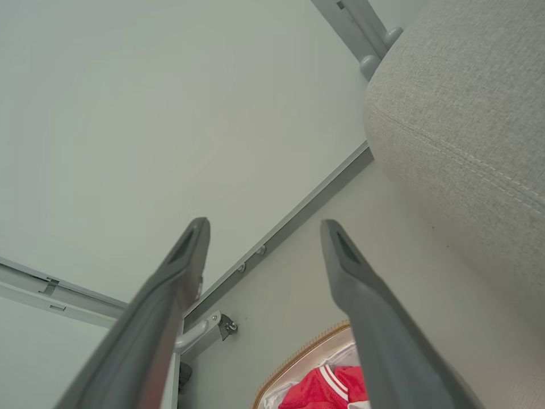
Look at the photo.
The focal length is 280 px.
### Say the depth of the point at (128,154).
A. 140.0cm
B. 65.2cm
B.

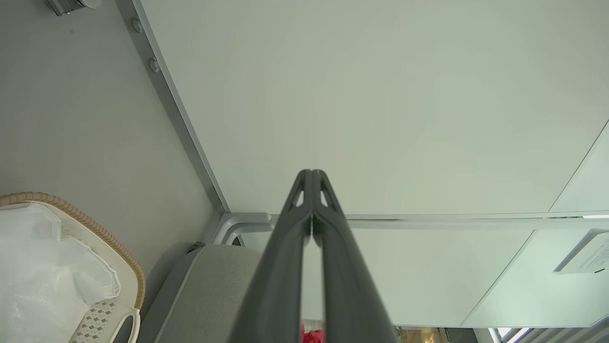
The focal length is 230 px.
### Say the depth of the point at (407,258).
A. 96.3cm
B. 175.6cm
A.

